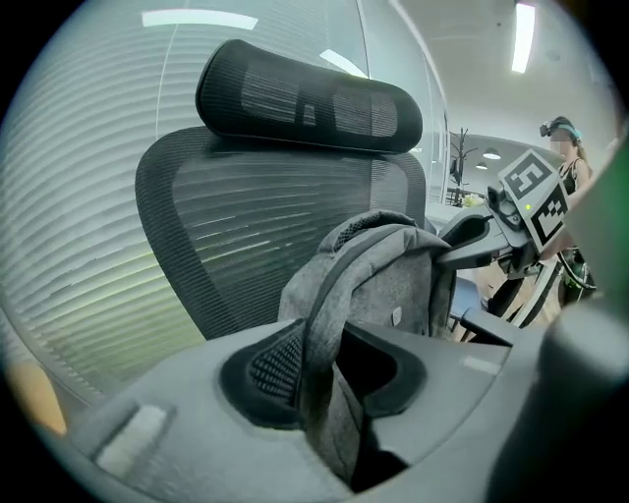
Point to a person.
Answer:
(568, 175)

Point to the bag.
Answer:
(388,279)

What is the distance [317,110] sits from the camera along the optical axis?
15.0cm
